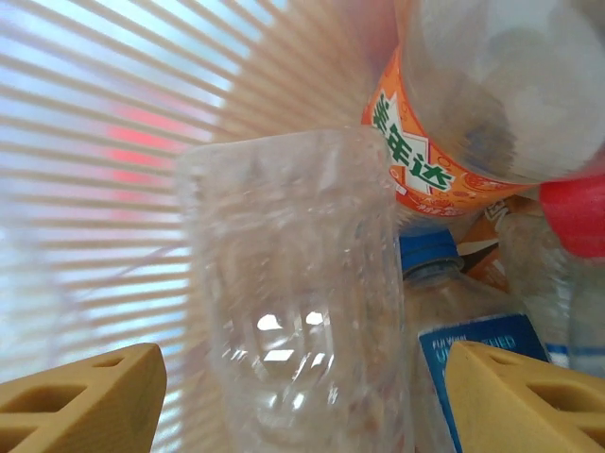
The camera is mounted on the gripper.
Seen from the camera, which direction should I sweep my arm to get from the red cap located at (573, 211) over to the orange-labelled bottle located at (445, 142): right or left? Left
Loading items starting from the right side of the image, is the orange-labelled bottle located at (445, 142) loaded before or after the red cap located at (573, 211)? After
